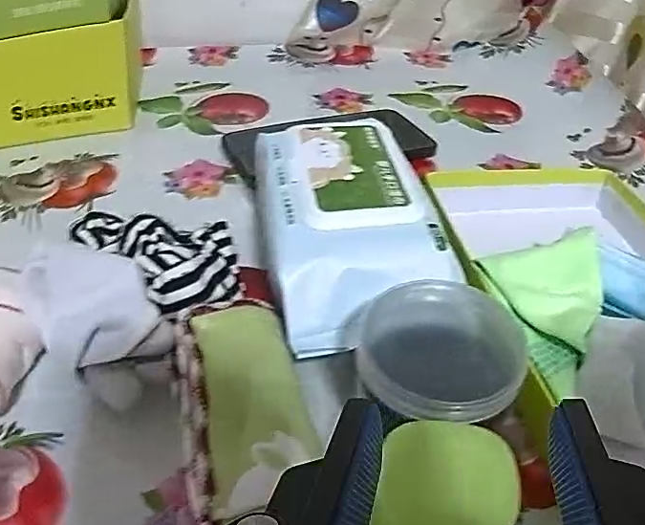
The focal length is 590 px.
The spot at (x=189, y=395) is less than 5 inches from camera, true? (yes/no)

no

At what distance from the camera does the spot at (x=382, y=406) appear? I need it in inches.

8.7 inches

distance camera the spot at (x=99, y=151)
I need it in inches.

17.7 inches

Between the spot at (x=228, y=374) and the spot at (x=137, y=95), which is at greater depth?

the spot at (x=137, y=95)

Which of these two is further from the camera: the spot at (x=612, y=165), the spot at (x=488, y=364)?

the spot at (x=612, y=165)

